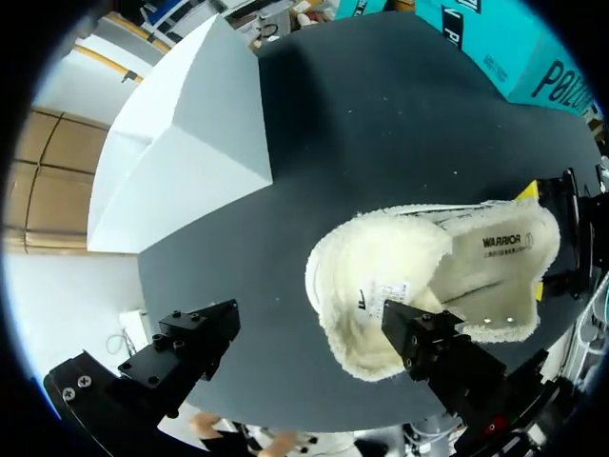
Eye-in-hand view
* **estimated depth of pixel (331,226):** 8 inches
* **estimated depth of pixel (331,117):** 8 inches
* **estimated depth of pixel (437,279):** 6 inches
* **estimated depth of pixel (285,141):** 9 inches
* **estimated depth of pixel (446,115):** 7 inches
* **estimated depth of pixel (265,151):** 9 inches
